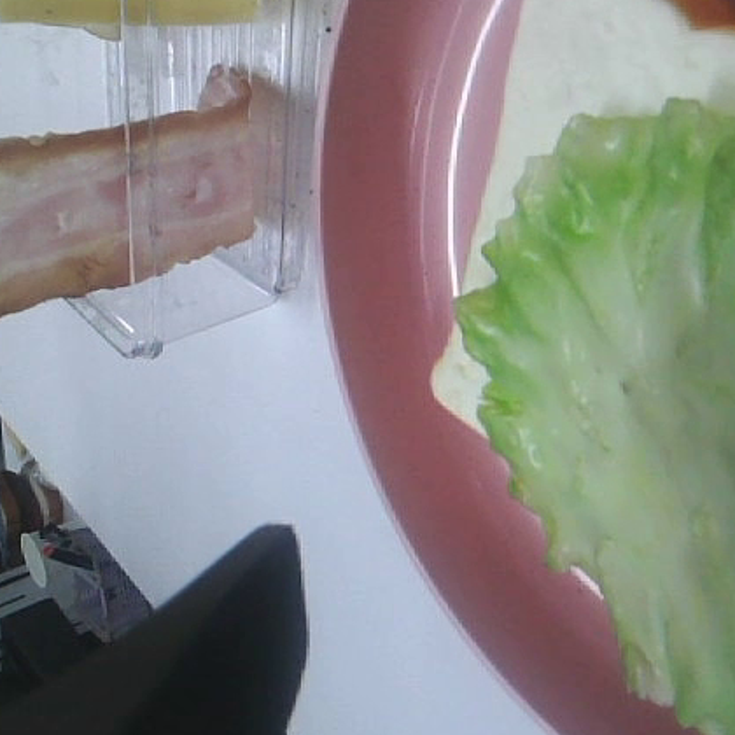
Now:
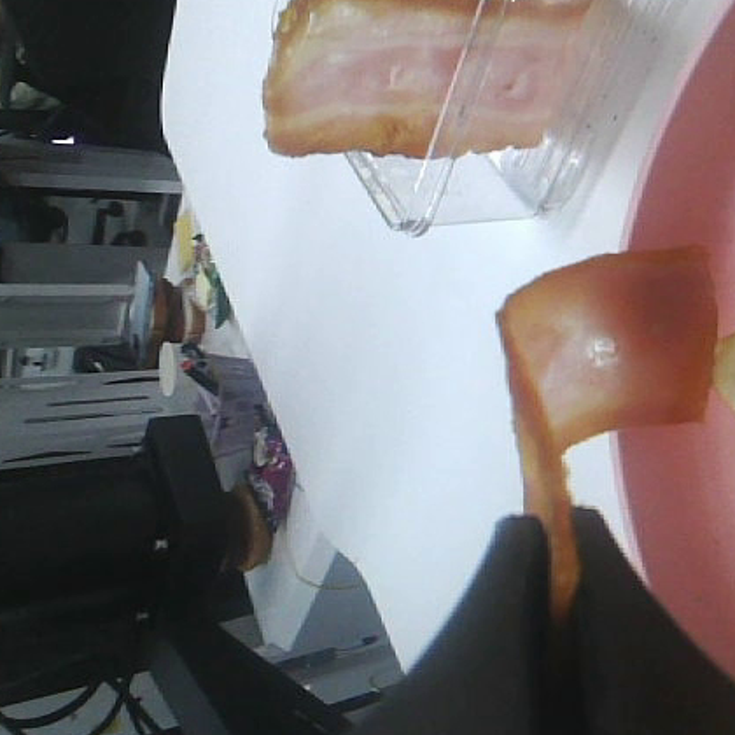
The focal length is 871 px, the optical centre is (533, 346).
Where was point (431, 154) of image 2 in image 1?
[135, 279]
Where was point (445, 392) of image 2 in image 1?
[262, 490]
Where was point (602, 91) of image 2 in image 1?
[290, 171]
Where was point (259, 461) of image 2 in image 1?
hidden
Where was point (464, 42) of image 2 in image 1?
[125, 170]
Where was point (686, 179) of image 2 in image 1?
[357, 231]
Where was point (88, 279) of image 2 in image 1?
out of view
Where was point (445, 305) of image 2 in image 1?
[234, 408]
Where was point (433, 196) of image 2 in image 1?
[154, 316]
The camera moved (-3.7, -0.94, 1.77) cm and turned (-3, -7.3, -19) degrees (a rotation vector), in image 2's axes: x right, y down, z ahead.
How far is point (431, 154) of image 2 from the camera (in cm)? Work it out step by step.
Match in image 1: (135, 279)
Lens distortion: small
Corrected for the turn = (135, 279) rotated by (3, 7.3, 19) degrees = (306, 134)
Shift in x = 306 - 431 = -125 px
Pixels from centre = 306 - 533 = -227 px
Depth = (focal length * move right - pixels from centre * move ahead) / shift = (871 * (-3.7) - (-227) * 1.77) / (-125) = (-3222.7 - (-401.79)) / (-125) = -2820.91 / (-125) = 22.6 cm
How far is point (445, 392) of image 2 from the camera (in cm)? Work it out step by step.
Match in image 1: (262, 490)
Lens distortion: small
Corrected for the turn = (262, 490) rotated by (3, 7.3, 19) degrees = (356, 366)
Shift in x = 356 - 445 = -89 px
Pixels from centre = 356 - 533 = -177 px
Depth = (focal length * move right - pixels from centre * move ahead) / shift = (871 * (-3.7) - (-177) * 1.77) / (-89) = (-3222.7 - (-313.29)) / (-89) = -2909.41 / (-89) = 32.7 cm
